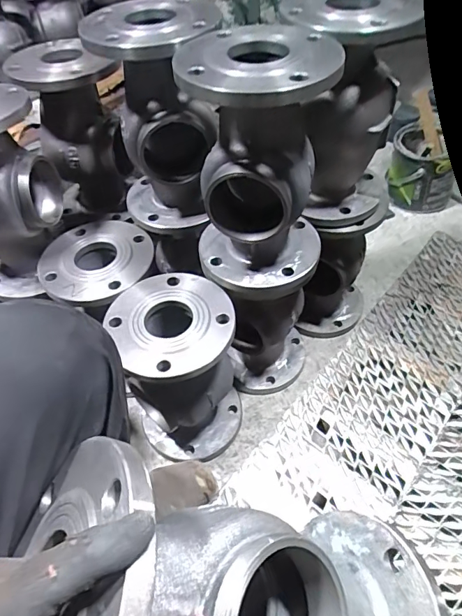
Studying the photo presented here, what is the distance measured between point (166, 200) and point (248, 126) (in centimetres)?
25.2

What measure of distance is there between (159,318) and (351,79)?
0.406 metres

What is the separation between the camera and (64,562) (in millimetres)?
196

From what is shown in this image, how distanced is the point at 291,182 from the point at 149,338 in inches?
10.56

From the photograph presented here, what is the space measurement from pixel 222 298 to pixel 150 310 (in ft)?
0.338

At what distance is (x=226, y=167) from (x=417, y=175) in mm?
742

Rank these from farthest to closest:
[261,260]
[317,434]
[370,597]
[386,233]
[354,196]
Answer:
[386,233]
[354,196]
[261,260]
[317,434]
[370,597]

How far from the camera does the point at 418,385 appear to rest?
61.7cm

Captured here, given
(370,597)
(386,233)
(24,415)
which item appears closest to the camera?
(24,415)

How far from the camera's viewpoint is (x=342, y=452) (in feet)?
1.848

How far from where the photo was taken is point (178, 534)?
287 mm

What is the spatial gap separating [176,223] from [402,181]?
0.677 meters

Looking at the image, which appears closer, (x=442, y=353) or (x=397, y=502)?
(x=397, y=502)

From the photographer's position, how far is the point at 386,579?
0.370 meters

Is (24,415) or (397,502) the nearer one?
(24,415)

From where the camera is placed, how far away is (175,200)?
0.722 meters

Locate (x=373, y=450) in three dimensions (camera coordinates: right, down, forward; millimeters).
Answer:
(178, 178, 563)

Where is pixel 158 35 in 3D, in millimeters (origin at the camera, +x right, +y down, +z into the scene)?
(-85, -319, 531)

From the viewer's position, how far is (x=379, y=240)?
3.639ft

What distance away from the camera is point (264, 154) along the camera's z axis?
51.7cm

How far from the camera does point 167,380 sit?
0.561m

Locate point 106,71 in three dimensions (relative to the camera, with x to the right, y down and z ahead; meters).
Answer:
(-0.196, -0.372, 0.712)

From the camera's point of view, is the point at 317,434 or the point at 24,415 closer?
the point at 24,415
